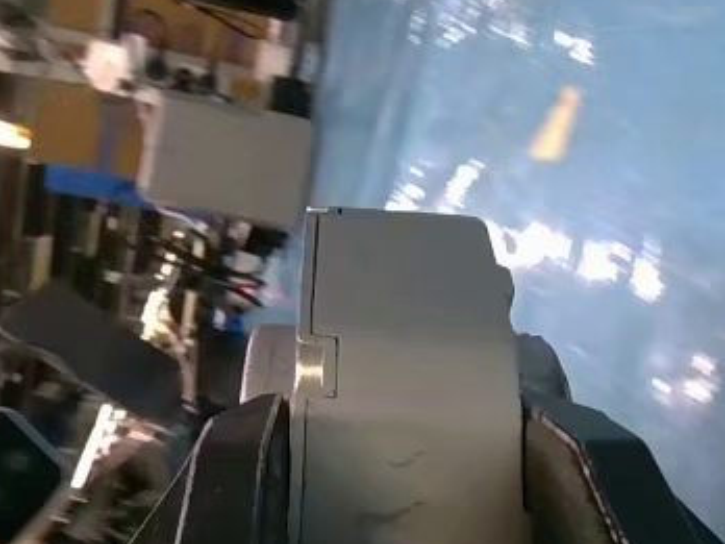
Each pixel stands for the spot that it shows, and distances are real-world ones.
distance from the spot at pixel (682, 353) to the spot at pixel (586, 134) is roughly 101 millimeters
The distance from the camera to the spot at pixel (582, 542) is 70 millimeters.
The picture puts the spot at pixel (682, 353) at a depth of 199 millimeters.
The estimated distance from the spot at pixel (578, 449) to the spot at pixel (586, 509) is 6 millimeters.
